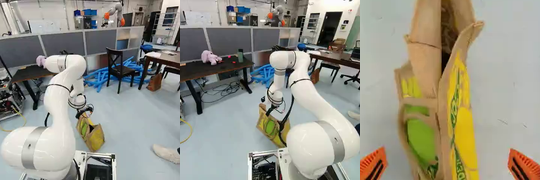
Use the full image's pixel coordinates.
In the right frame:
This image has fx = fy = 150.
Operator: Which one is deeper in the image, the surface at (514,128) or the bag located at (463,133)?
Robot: surface at (514,128)
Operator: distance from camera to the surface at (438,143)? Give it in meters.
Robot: 0.235
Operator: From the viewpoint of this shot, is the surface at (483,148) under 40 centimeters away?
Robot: No.
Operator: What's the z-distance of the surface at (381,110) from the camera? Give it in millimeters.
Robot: 494
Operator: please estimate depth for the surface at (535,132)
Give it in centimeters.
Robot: 55.8
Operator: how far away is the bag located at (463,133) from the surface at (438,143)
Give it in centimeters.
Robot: 14.1
